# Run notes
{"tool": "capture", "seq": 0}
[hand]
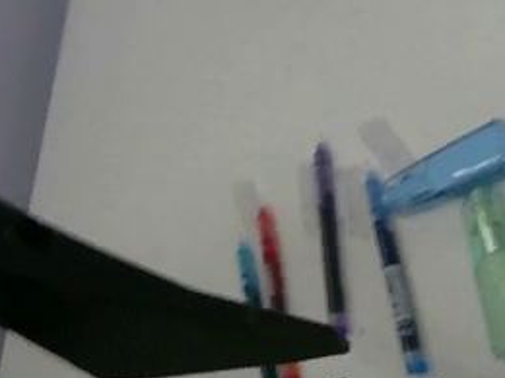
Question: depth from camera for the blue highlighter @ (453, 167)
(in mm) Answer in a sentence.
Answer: I'd estimate 363 mm.

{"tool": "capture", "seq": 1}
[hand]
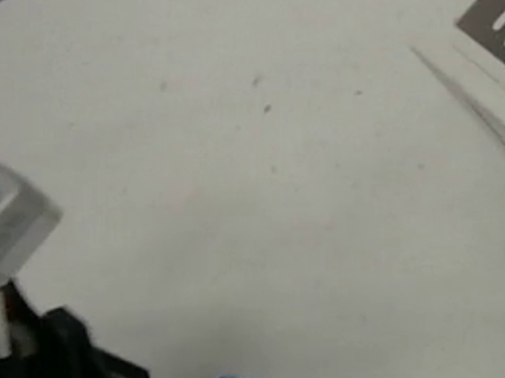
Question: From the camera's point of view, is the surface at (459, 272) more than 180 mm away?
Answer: Yes.

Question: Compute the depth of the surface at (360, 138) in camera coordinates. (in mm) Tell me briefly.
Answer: Looks like 470 mm.

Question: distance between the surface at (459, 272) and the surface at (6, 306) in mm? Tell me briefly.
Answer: Around 217 mm, point to point.

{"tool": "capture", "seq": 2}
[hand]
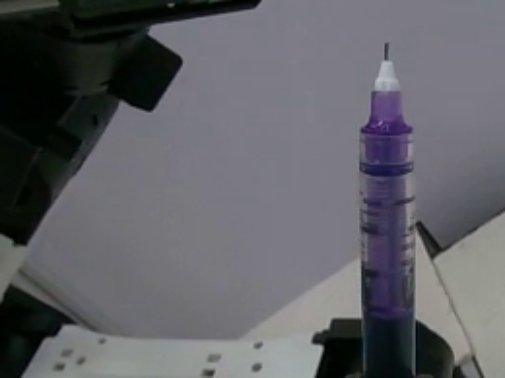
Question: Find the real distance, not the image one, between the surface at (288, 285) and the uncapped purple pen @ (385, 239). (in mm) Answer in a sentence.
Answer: It's about 609 mm.

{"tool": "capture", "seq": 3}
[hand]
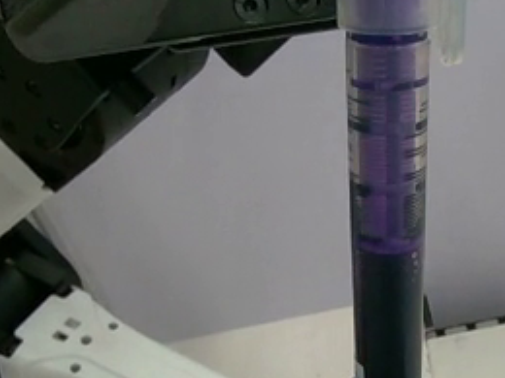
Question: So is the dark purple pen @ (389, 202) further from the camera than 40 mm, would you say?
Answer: Yes.

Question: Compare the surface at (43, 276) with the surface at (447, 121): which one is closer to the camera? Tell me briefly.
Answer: Going with the surface at (43, 276).

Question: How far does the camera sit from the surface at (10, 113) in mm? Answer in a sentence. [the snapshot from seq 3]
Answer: The surface at (10, 113) sits about 302 mm away.

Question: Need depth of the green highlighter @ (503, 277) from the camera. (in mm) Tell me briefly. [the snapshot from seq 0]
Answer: Looks like 329 mm.

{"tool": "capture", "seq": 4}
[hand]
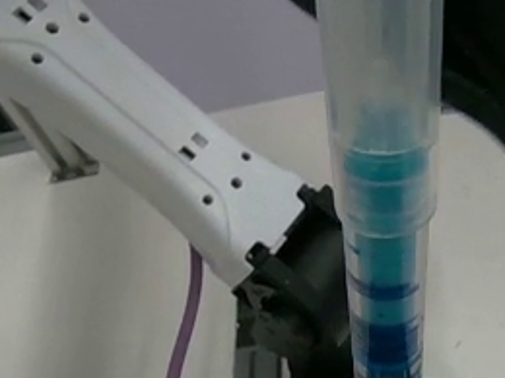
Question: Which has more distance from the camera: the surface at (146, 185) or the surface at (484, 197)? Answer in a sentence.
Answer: My answer is the surface at (484, 197).

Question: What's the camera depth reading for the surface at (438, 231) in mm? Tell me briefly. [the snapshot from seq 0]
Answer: Depth: 380 mm.

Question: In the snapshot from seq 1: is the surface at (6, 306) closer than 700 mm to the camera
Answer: Yes.

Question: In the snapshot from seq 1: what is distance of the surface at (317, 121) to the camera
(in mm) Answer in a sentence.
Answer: Its depth is about 497 mm.

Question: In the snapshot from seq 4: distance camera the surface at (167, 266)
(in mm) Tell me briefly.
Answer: Estimated at 644 mm.

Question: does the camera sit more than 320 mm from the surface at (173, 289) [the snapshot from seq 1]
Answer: Yes.

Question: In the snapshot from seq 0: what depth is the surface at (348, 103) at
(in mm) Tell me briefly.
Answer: 453 mm or so.

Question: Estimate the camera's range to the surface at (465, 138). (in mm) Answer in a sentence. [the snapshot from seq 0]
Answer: The depth is 363 mm.

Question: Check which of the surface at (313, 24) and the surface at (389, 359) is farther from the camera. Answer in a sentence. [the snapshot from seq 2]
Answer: That would be the surface at (313, 24).

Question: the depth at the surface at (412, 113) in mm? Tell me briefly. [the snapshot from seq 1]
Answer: 453 mm.

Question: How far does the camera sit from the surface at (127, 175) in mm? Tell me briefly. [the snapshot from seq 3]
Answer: Maybe 662 mm.

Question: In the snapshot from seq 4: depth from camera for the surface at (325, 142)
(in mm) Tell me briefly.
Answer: 682 mm.

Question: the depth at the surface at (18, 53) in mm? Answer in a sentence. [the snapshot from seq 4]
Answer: That's 413 mm.

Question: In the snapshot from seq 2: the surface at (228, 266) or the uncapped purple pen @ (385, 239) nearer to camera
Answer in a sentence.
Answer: It's the uncapped purple pen @ (385, 239).

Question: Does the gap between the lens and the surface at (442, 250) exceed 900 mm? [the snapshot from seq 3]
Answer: No.

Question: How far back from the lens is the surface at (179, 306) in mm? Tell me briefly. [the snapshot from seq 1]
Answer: Maybe 509 mm.

